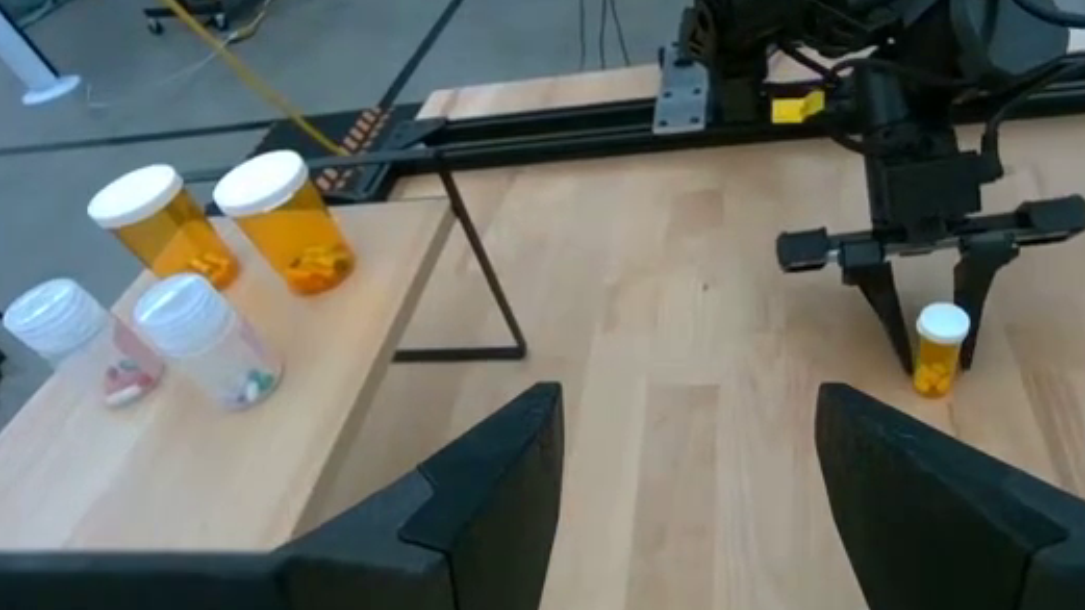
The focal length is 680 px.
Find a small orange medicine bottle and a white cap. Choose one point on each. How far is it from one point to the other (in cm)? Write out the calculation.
Small orange medicine bottle: at (942, 321), depth ≈ 38.0 cm
White cap: at (142, 192), depth ≈ 34.7 cm
Gap across the image ≈ 43.6 cm
Depth gap = 38.0 - 34.7 = 3.3 cm
Distance = sqrt(gap across the image^2 + depth gap^2) = sqrt(43.6^2 + 3.3^2) = 43.7 cm
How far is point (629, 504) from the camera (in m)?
0.41
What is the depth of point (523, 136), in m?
0.71
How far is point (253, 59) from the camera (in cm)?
336.6
